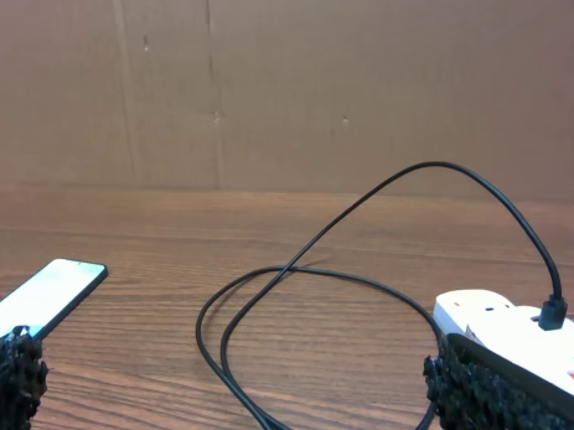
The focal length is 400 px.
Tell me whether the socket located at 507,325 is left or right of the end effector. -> right
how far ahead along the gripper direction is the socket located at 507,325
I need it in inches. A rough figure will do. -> 6 in
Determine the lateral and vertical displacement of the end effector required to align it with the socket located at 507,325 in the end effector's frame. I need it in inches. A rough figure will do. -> right 7 in and down 5 in
